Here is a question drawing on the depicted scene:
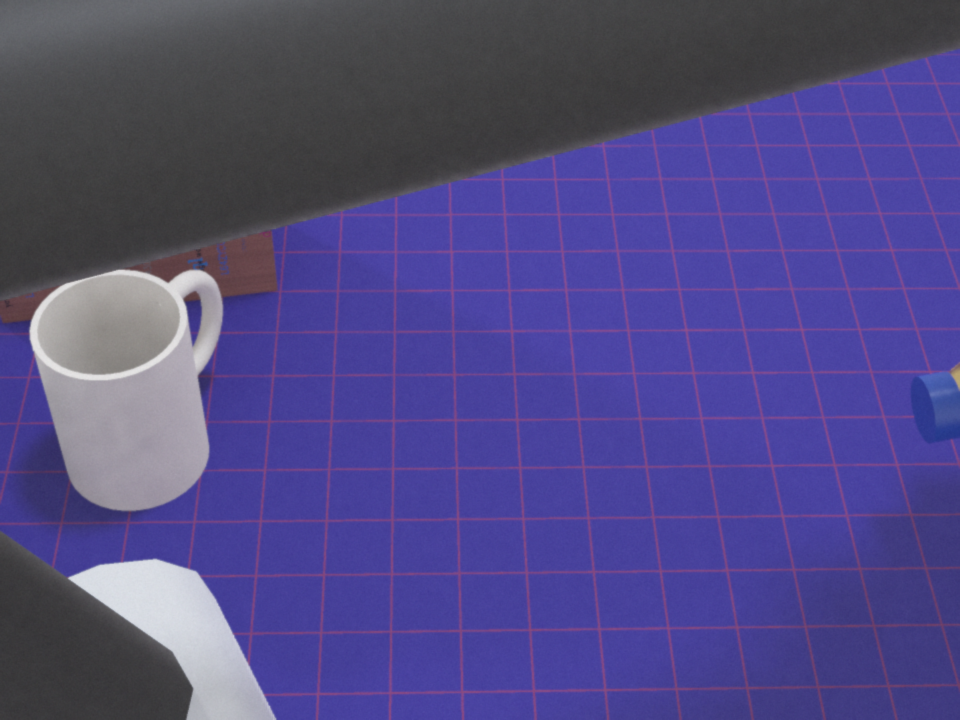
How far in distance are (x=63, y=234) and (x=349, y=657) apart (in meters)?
0.401

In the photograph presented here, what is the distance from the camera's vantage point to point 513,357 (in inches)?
31.27

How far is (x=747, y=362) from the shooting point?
0.796m

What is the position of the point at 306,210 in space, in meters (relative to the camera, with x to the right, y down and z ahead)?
(-0.038, -0.033, 0.333)

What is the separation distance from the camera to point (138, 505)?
718 millimetres

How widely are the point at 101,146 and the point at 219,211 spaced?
3.2 cm

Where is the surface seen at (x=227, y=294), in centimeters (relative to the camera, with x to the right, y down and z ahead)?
(-13.6, -3.5, 81.8)

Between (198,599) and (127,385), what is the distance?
0.536 ft

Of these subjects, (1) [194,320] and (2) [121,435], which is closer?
(2) [121,435]

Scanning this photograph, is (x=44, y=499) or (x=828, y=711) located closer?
(x=828, y=711)

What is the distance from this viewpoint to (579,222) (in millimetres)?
868

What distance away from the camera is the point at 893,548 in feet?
2.347

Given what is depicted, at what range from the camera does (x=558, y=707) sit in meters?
0.653

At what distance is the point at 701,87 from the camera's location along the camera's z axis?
1.190 feet

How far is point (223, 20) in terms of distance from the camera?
11.82 inches

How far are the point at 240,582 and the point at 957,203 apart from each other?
47.5cm

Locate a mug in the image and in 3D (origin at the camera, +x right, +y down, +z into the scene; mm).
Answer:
(141, 409), at (-150, 22, 673)

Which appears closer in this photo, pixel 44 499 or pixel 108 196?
pixel 108 196
